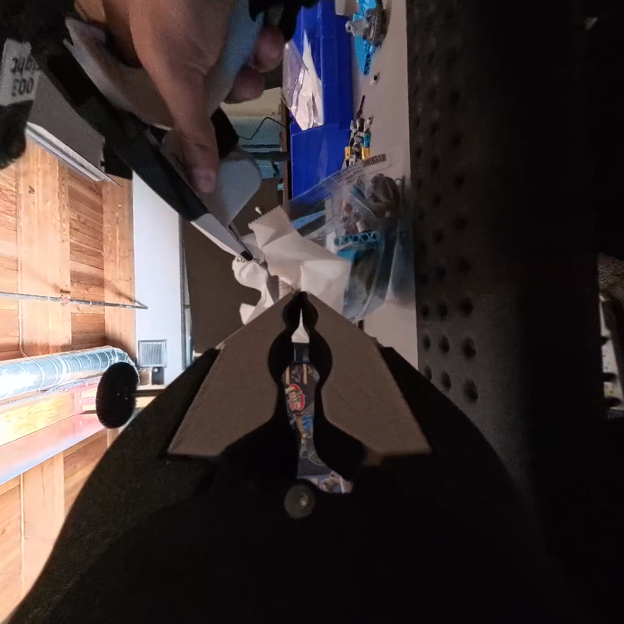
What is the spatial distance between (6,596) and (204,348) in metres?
3.69

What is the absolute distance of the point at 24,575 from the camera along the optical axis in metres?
2.48

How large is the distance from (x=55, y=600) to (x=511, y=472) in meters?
0.14

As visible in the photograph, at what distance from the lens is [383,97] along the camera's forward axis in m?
0.31

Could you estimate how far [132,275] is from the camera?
3961 millimetres

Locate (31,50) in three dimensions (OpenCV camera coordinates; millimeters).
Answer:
(-124, -115, 123)

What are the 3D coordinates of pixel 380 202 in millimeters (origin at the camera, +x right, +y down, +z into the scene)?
(53, -86, 226)

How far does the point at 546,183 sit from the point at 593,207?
0.054 feet

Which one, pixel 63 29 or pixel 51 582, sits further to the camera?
pixel 63 29

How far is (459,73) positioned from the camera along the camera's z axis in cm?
13.8

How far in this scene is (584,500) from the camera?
96mm

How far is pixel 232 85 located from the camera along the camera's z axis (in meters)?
0.15

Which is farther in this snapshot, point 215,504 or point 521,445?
point 521,445

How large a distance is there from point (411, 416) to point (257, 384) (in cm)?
4.3

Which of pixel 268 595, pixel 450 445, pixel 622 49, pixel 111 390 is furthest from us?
pixel 111 390

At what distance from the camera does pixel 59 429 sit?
7.530ft

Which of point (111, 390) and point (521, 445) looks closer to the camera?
point (521, 445)

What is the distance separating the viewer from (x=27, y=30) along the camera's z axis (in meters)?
0.12

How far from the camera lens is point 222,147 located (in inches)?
6.95

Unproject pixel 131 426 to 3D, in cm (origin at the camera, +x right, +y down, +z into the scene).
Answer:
(-4.5, 2.8, 6.7)

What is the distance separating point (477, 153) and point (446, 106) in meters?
0.04

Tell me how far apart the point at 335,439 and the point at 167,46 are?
16.7cm

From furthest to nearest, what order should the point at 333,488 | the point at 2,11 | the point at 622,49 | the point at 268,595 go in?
1. the point at 333,488
2. the point at 2,11
3. the point at 622,49
4. the point at 268,595
